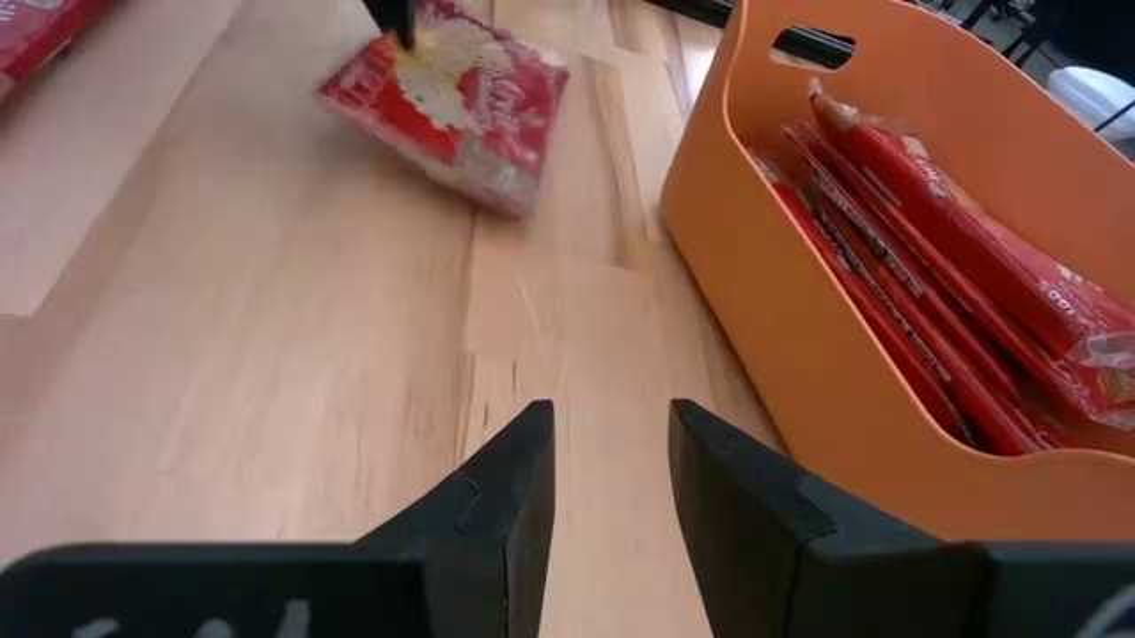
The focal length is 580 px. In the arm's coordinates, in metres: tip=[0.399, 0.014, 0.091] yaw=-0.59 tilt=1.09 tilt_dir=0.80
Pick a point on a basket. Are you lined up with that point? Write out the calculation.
Basket: at (1050, 179)
Spot straight below the gripper: (496, 574)
Offset right in the picture ≈ 0.242 m
Offset up in the picture ≈ 0.180 m
Picture right, in the arm's axes = (cos(yaw), sin(yaw)) = (cos(-0.59), sin(-0.59)) = (0.831, -0.556)
Picture up, in the arm's axes = (-sin(yaw), cos(yaw)) = (0.556, 0.831)
Move = offset right × picture right + offset up × picture up = 0.242 × (0.831, -0.556) + 0.180 × (0.556, 0.831) = (0.301, 0.015) m
Target = tip + move = (0.399, 0.014) + (0.301, 0.015) = (0.700, 0.029) m
Distance to move = √(0.301² + 0.015²) = 0.301 m
Lined up (within 0.02 m)? 0.301 ≥ 0.02, so no
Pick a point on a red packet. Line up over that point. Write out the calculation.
Red packet: at (454, 100)
Spot straight below the gripper: (496, 574)
Offset right in the picture ≈ -0.046 m
Offset up in the picture ≈ 0.196 m
Picture right, in the arm's axes = (cos(yaw), sin(yaw)) = (cos(-0.59), sin(-0.59)) = (0.831, -0.556)
Picture up, in the arm's axes = (-sin(yaw), cos(yaw)) = (0.556, 0.831)
Move = offset right × picture right + offset up × picture up = -0.046 × (0.831, -0.556) + 0.196 × (0.556, 0.831) = (0.071, 0.188) m
Target = tip + move = (0.399, 0.014) + (0.071, 0.188) = (0.470, 0.202) m
Distance to move = √(0.071² + 0.188²) = 0.201 m
Lined up to begin with (within 0.02 m)? 0.201 ≥ 0.02, so no
